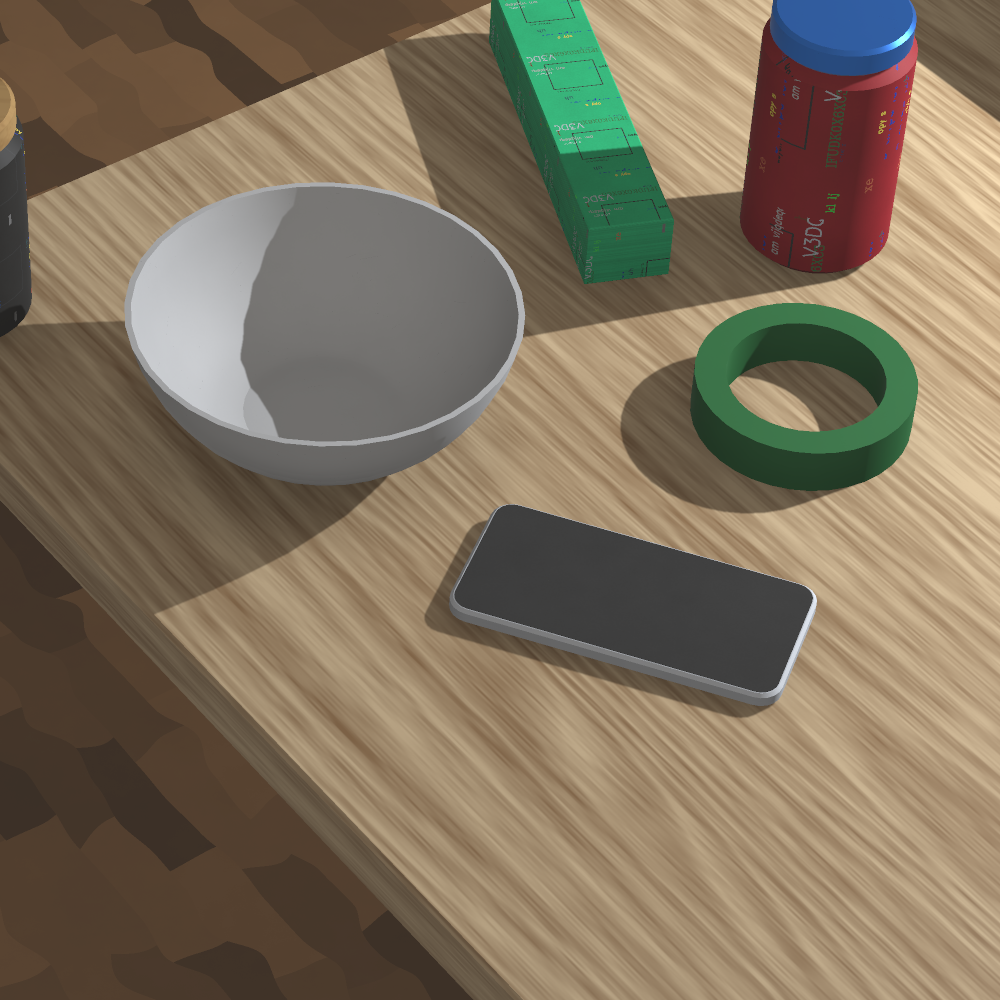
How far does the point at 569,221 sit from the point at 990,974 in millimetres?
485

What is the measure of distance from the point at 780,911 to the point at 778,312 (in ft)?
1.156

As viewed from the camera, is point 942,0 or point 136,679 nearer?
point 942,0

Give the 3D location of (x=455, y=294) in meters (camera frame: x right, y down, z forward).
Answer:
(-0.021, -0.097, 1.711)

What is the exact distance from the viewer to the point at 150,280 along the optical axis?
66.01 inches

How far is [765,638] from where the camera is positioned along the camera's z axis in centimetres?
159.9

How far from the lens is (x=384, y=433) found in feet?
5.538

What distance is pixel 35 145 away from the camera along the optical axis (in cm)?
291.3

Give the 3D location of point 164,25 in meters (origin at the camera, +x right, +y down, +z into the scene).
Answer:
(-0.282, -0.399, 3.036)

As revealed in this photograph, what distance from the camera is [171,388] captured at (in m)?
1.667

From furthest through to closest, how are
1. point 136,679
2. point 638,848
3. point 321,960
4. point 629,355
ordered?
1. point 136,679
2. point 321,960
3. point 629,355
4. point 638,848

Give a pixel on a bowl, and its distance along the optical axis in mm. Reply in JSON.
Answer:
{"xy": [324, 329], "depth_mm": 1732}

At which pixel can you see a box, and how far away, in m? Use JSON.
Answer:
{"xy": [582, 139], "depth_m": 1.803}

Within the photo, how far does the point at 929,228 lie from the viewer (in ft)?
5.980

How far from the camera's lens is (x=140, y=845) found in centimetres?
239.1

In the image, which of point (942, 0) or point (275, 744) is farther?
point (942, 0)

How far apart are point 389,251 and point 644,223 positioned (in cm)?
12.9

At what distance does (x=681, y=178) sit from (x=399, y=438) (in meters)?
0.313

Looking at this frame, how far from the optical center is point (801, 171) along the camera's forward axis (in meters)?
1.744
